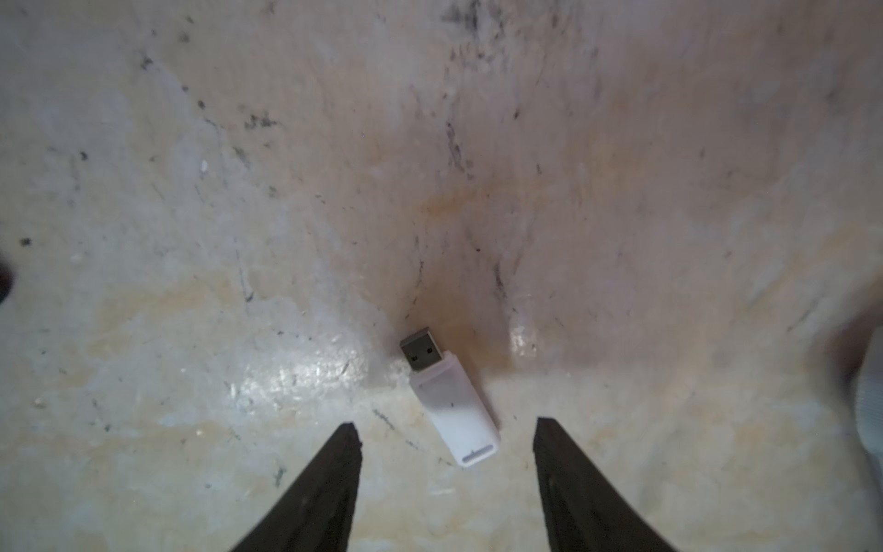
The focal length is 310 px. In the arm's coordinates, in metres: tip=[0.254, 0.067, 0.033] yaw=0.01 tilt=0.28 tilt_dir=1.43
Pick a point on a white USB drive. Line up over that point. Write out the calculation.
White USB drive: pixel (443, 388)
Spot straight below the gripper: (444, 407)
Error right in the image ≈ -0.001 m
Error up in the image ≈ 0.007 m
Image right, in the arm's axes = (cos(yaw), sin(yaw)) = (cos(0.01), sin(0.01)) = (1.000, 0.010)
Image up, in the arm's axes = (-sin(yaw), cos(yaw)) = (-0.010, 1.000)
Move = error right × image right + error up × image up = -0.001 × (1.000, 0.010) + 0.007 × (-0.010, 1.000) = (-0.001, 0.007) m
Goal = tip + move = (0.254, 0.067) + (-0.001, 0.007) = (0.253, 0.074) m
Distance to move = √((-0.001)² + 0.007²) = 0.007 m
Already lined up (within 0.02 m)? 0.007 < 0.02, so yes
